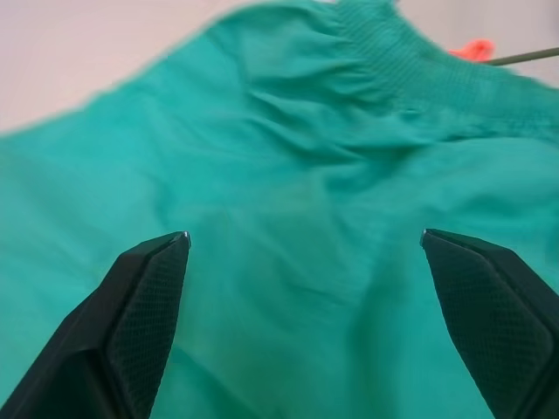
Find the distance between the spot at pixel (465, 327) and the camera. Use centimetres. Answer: About 8.2 centimetres.
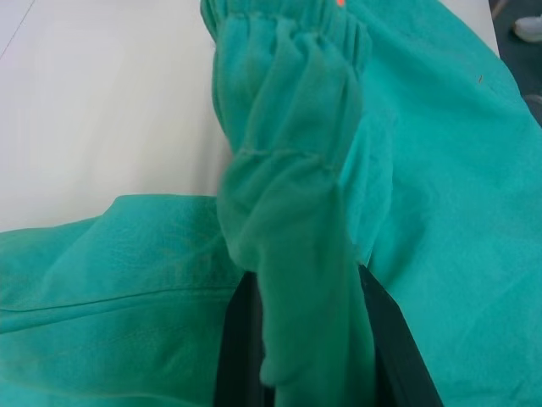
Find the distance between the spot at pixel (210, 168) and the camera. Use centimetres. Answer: About 20.1 centimetres.
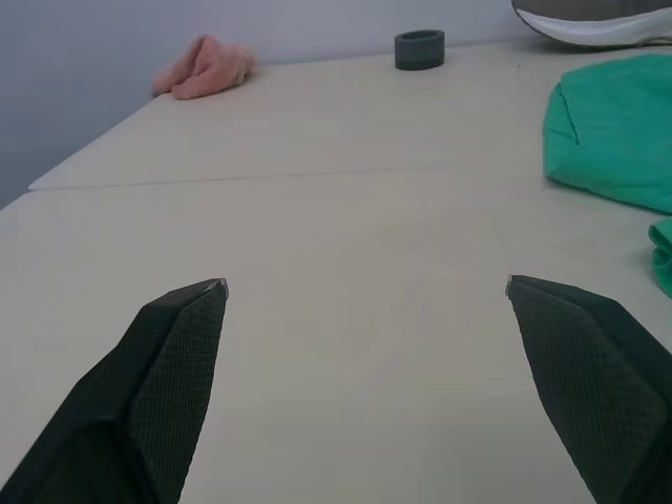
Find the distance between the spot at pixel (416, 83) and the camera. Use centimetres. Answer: About 47.3 centimetres.
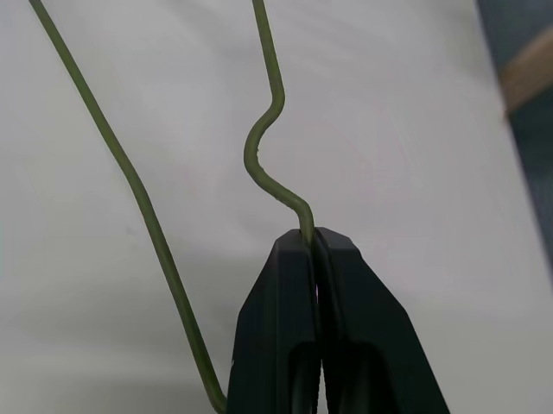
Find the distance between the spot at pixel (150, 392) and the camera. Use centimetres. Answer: About 11.1 centimetres.
